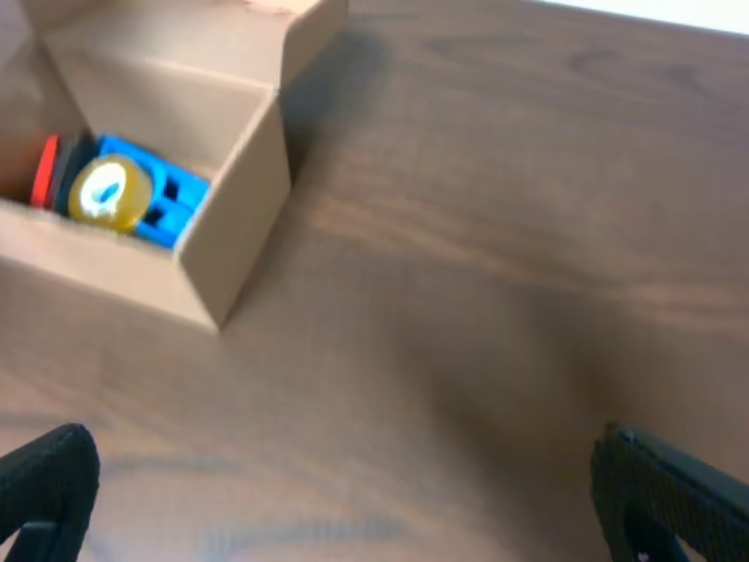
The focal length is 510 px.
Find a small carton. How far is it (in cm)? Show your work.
Location: (163, 72)
Edges: (1, 70), (287, 168)
Apparent size = √((287 - 1)² + (168 - 70)²) = 302 px
Actual size ≈ 20.3 cm
Depth = focal length · actual size / apparent size = 510 · 20.3 / 302 = 34.3 cm
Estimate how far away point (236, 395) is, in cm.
32.8
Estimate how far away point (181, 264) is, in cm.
27.0
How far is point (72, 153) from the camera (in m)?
0.377
